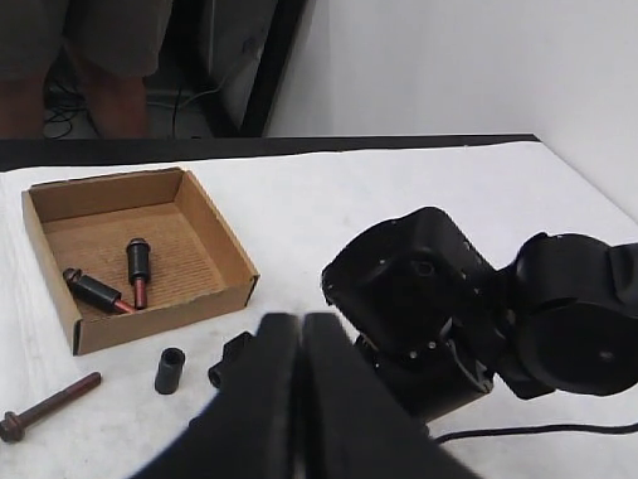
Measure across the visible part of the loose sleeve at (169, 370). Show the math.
Actual size ≈ 3.6 cm
Edges: (163, 395), (175, 349)
Size in pixels = sqrt((175 - 163)^2 + (395 - 349)^2) = 48 px
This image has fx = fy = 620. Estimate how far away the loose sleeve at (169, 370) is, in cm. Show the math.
Distance from the camera = focal length * actual size / size in pixels = 620 * 3.6 / 48 = 46.5 cm
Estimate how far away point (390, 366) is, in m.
0.346
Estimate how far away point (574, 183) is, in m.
0.908
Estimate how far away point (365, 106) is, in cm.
141.0
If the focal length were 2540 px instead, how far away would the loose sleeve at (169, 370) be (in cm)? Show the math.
Distance from the camera = focal length * actual size / size in pixels = 2540 * 3.6 / 48 = 190.5 cm
